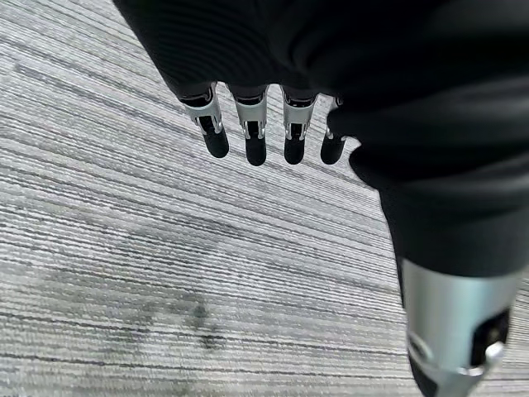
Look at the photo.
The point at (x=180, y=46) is 24.8 centimetres above the floor.
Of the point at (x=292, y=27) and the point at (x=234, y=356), the point at (x=292, y=27) is higher.
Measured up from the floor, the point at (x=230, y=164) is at 0.0 centimetres.
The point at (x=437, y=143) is 28.2 centimetres above the floor.
